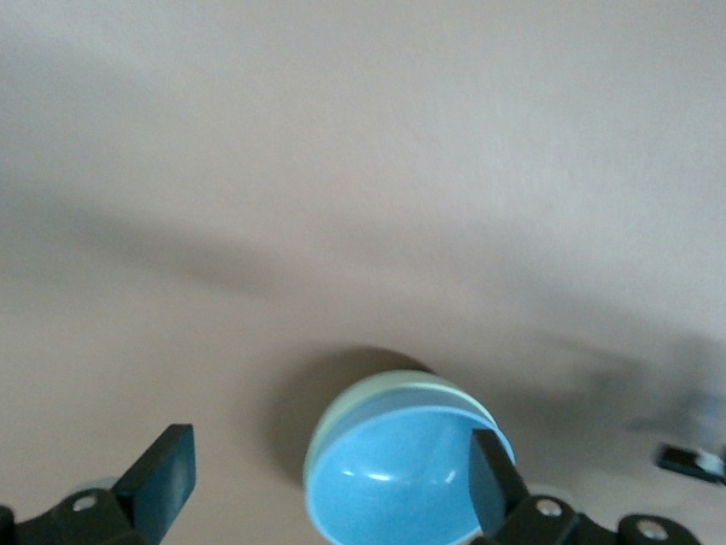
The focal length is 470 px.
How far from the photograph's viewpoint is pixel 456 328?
34.0 cm

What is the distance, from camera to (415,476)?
348 millimetres

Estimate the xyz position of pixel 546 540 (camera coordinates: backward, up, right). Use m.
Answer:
(-0.093, -0.054, 0.037)

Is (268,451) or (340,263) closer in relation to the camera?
(340,263)

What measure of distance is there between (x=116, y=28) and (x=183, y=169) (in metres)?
0.081

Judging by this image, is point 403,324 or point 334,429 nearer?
point 334,429

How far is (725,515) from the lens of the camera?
17.31 inches

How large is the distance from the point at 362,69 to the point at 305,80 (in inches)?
1.35

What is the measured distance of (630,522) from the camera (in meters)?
0.098

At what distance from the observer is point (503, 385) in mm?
361

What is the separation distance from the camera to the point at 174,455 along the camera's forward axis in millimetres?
135

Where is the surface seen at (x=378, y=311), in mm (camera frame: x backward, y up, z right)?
(-327, -27, 10)

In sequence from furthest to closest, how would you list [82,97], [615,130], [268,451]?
[268,451] → [615,130] → [82,97]

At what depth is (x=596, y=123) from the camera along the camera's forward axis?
308 mm

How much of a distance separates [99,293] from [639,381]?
0.410 meters

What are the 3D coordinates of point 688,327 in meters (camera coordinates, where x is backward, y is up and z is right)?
(-0.369, -0.044, 0.258)

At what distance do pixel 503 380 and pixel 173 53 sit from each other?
1.030 feet

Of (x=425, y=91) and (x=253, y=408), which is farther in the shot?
(x=253, y=408)

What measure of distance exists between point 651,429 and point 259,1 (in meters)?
0.439

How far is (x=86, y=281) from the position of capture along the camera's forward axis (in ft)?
0.960

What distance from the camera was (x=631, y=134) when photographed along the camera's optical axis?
0.313 metres

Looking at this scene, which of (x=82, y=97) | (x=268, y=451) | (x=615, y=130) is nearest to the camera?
(x=82, y=97)

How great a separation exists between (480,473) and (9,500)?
366mm
